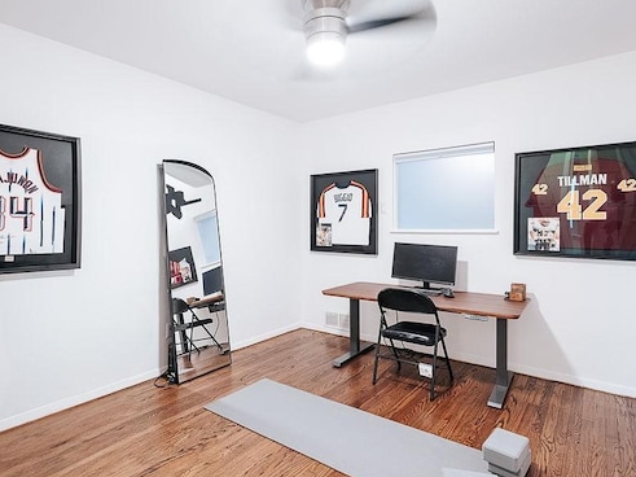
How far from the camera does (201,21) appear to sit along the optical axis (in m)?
2.46

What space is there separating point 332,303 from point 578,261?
245 cm

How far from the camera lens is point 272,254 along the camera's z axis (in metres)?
4.63

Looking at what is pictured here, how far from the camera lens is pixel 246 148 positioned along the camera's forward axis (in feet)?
14.0

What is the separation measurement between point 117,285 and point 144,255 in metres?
0.33

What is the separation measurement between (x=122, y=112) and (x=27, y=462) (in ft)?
8.03

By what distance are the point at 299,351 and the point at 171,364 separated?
4.34 ft

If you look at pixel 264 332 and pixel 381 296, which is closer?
pixel 381 296

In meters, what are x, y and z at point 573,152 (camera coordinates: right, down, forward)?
(2.02, -0.69, 3.32)

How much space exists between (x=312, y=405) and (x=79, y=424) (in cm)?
158

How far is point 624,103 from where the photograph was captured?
3.16m

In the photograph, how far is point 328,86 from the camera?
12.1ft

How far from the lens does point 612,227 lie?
3.21 m

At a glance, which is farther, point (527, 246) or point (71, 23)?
point (527, 246)

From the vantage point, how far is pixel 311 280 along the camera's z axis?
16.2 ft

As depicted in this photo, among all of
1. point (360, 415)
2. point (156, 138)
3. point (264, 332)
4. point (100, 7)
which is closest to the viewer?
point (100, 7)

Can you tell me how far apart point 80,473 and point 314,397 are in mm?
1592

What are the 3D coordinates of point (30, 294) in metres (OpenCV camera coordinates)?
(-1.94, 0.38, 2.57)

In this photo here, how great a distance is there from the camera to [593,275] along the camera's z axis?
3.32m

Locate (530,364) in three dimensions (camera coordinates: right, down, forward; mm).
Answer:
(1803, 1076, 3607)

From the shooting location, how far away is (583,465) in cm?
233

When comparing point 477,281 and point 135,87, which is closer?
point 135,87

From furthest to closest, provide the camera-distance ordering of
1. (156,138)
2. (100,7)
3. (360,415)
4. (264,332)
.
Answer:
(264,332) > (156,138) > (360,415) > (100,7)
